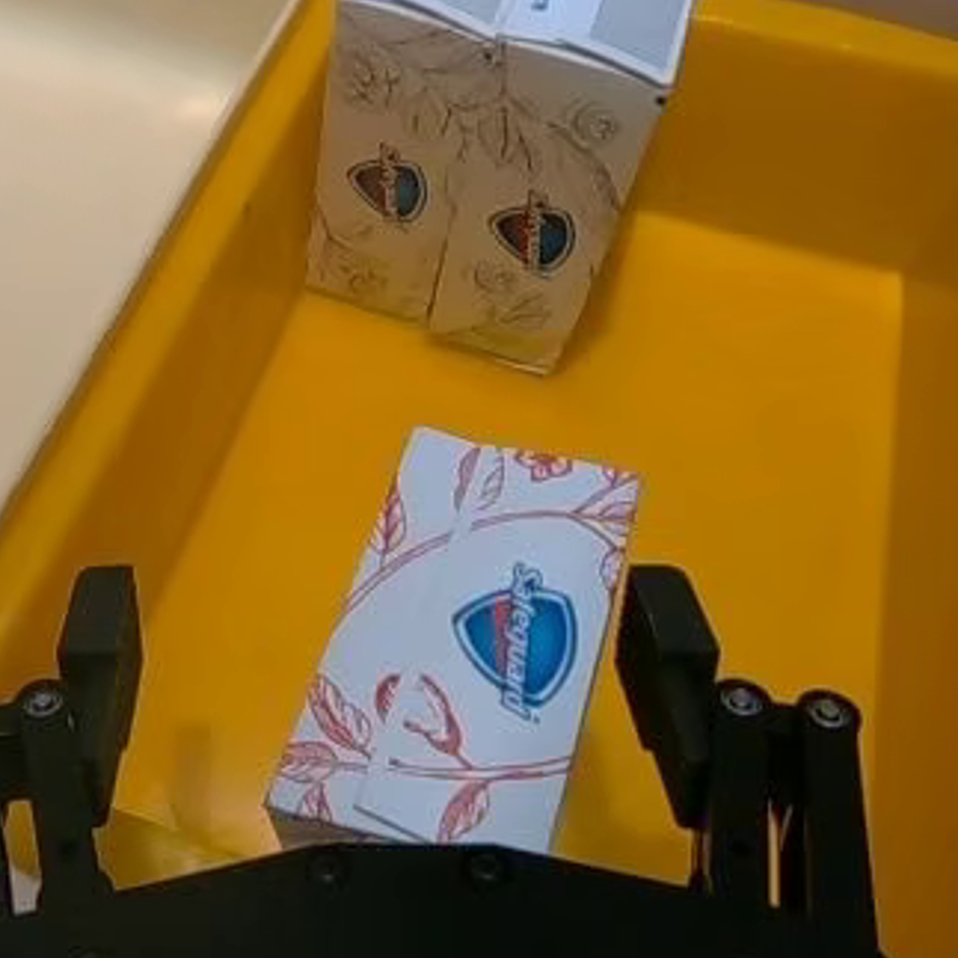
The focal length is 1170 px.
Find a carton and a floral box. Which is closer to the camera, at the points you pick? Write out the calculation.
Carton: pixel (597, 7), depth ≈ 23.2 cm
Floral box: pixel (440, 719), depth ≈ 14.9 cm
Comparison: 14.9 < 23.2
Closer: floral box
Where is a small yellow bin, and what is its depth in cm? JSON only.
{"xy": [828, 339], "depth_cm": 31.4}
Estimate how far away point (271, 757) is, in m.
0.25
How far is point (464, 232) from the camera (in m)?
0.27
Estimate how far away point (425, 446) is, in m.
0.17
